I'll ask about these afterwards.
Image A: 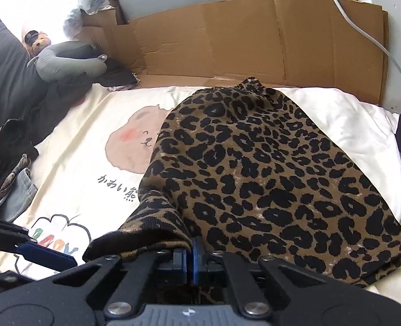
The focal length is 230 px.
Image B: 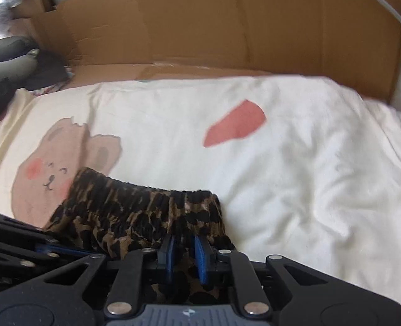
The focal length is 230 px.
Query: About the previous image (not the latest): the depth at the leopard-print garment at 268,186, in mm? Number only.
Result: 248
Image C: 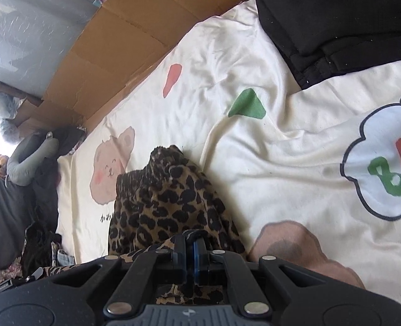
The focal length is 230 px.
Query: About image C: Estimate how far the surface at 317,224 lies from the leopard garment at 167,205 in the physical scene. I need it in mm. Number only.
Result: 186
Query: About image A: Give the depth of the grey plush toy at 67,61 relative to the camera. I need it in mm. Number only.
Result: 630
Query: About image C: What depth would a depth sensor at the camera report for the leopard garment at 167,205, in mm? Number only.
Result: 299
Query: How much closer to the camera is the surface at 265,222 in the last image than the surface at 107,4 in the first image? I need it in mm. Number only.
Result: 421
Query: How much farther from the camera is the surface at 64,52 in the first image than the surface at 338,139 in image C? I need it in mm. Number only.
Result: 518
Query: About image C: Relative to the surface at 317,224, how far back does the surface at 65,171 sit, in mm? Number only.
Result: 518
